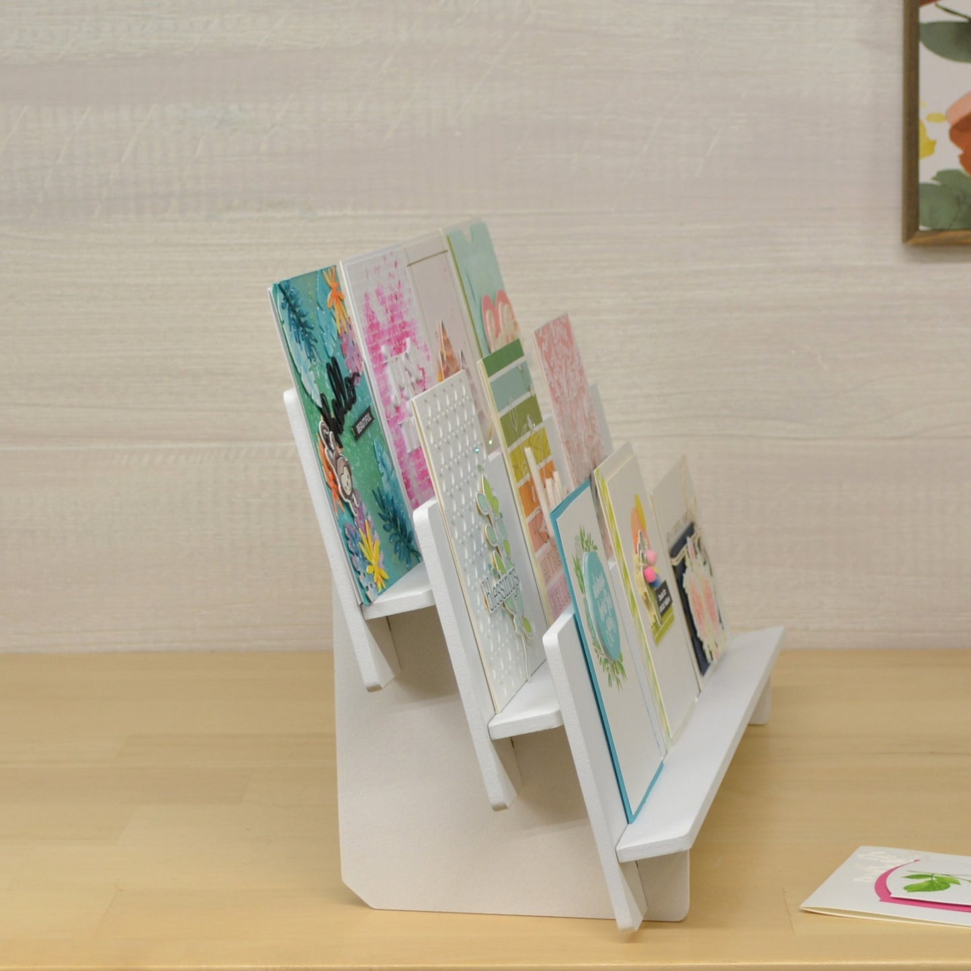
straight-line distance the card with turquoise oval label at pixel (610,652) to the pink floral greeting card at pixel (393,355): 154 millimeters
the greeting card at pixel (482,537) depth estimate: 810 millimeters
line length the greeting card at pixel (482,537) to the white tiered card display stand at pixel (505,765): 94 millimeters
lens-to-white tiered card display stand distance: 806 millimeters
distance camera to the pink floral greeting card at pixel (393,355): 830 millimeters
